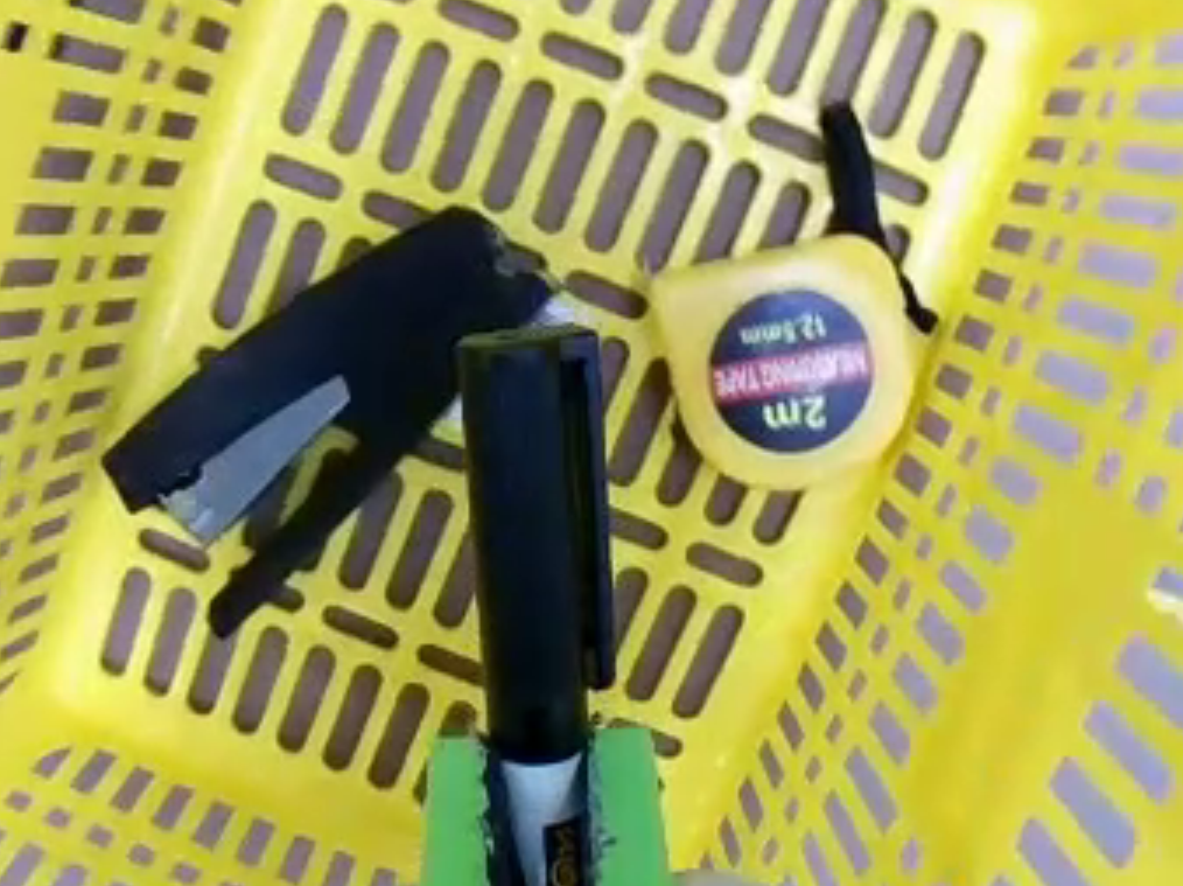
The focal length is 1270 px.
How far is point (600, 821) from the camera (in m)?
0.127
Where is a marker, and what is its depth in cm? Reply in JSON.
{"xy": [526, 383], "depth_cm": 13.0}
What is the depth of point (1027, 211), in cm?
27.3
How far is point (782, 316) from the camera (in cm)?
28.8
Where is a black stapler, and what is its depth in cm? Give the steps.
Position in the image: (358, 358)
Endpoints: (254, 330), (393, 468)
Apparent size = √((393 − 254)² + (468 − 330)²) = 196 px
True size ≈ 4.6 cm
Depth = focal length × true size ÷ apparent size = 1270 × 4.6 ÷ 196 = 29.8 cm
